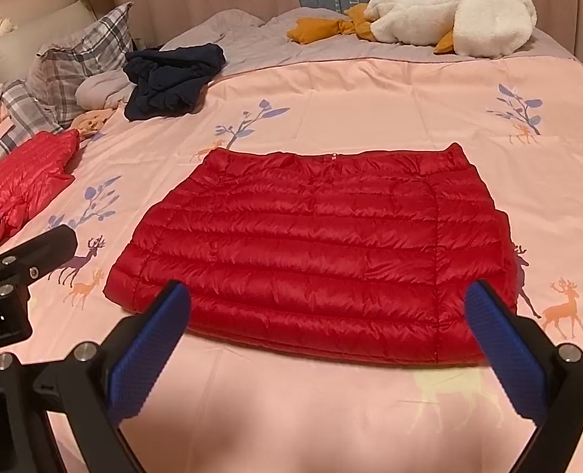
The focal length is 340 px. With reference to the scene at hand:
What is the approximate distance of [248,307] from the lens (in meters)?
0.299

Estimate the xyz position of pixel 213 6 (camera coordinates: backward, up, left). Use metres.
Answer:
(-1.332, 1.093, 0.417)

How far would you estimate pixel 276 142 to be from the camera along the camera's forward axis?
2.070 feet

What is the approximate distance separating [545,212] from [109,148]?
3.109 ft

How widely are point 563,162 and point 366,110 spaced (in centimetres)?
40.8

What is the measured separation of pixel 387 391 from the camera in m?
0.271

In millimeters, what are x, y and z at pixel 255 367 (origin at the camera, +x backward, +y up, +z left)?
(-317, -131, 37)

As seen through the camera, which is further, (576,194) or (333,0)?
(333,0)

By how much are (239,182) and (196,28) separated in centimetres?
123.1

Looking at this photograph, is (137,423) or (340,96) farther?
(340,96)

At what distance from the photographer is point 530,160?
1.421ft

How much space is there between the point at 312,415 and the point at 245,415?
6.2cm

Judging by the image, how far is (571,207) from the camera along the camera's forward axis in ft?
1.135

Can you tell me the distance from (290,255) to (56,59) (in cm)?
115.7

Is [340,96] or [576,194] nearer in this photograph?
[576,194]

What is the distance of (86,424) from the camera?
54 millimetres

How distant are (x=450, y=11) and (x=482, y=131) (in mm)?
397

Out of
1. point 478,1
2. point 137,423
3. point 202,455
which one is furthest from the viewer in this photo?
point 478,1

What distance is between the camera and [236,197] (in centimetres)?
39.0

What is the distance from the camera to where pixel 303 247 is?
314 mm

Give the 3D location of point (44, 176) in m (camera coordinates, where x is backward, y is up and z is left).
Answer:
(-0.649, 0.117, 0.606)

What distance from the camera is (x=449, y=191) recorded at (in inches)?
13.22

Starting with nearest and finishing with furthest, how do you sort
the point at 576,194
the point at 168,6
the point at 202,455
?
the point at 202,455
the point at 576,194
the point at 168,6
